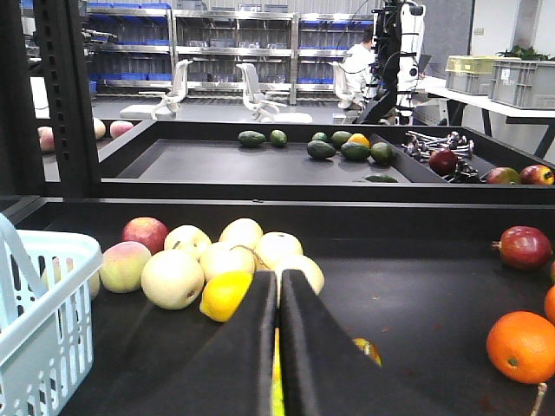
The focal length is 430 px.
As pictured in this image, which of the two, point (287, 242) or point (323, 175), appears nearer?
point (287, 242)

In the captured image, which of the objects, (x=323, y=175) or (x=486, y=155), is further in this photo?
(x=486, y=155)

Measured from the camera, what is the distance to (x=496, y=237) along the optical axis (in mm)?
842

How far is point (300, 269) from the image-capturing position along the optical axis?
1.932 feet

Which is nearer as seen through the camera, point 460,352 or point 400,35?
point 460,352

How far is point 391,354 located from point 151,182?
598 mm

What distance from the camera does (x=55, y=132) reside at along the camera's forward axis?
2.614ft

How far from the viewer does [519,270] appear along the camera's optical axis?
738 mm

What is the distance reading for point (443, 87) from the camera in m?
3.06

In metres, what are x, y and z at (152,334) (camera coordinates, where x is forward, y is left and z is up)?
(0.562, 0.161, -0.182)

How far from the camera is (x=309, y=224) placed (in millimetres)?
836

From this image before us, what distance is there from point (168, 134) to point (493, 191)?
3.631 ft

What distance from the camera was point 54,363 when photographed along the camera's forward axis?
407mm

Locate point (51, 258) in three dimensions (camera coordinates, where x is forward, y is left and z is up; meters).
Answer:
(0.480, 0.249, -0.071)

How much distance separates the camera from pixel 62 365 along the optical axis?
1.406 ft

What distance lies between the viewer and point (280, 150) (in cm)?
148.6

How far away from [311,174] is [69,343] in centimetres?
87.0

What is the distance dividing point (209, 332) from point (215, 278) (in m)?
0.07

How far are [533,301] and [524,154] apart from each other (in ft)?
2.35

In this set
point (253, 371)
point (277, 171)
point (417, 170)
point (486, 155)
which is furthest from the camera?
point (486, 155)

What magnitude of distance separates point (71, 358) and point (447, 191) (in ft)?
2.54

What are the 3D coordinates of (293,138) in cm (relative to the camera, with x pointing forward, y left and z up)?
(160.0, -6.6, 21.3)

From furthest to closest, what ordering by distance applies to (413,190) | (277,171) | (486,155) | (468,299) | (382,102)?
(382,102) → (486,155) → (277,171) → (413,190) → (468,299)
